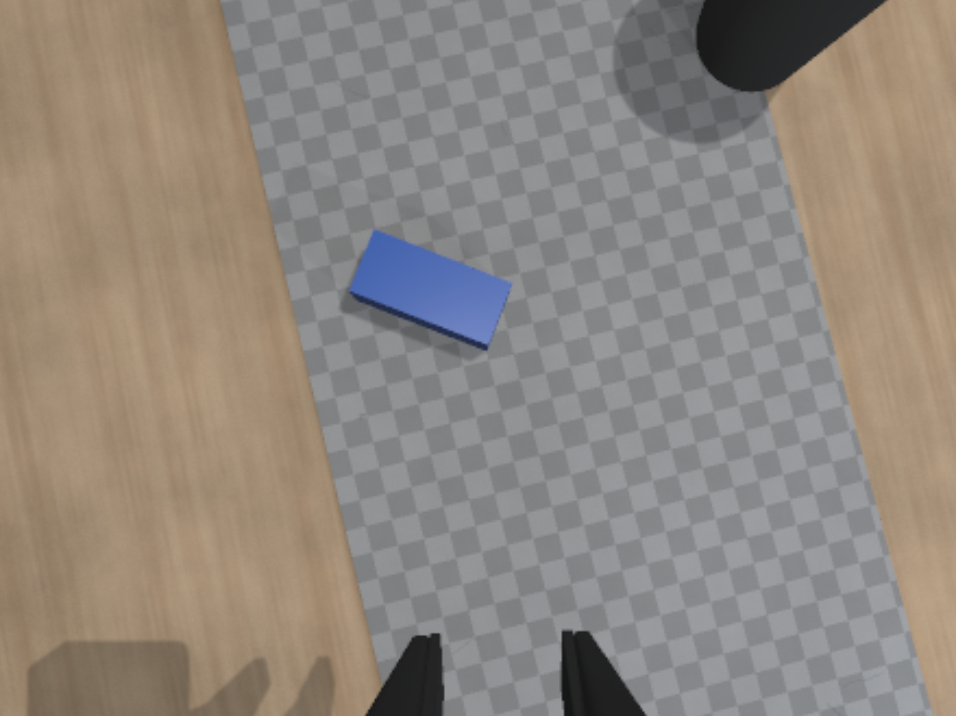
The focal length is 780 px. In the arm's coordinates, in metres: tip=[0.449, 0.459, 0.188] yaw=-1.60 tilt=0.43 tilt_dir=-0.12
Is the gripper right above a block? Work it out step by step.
Block: at (430, 290)
Where the gripper would land: (478, 525)
Offset right in the picture ≈ -0.018 m
Offset up in the picture ≈ 0.099 m
Picture right, in the arm's axes = (cos(yaw), sin(yaw)) = (cos(-1.60), sin(-1.60)) = (-0.029, -1.000)
Picture up, in the arm's axes = (-sin(yaw), cos(yaw)) = (1.000, -0.029)
Move = offset right · picture right + offset up · picture up = -0.018 · (-0.029, -1.000) + 0.099 · (1.000, -0.029) = (0.100, 0.015) m
New position = tip + move = (0.449, 0.459) + (0.100, 0.015) = (0.549, 0.474) m
Length of the move = √(0.100² + 0.015²) = 0.101 m
Lined up (within 0.02 m)? 0.101 ≥ 0.02, so no
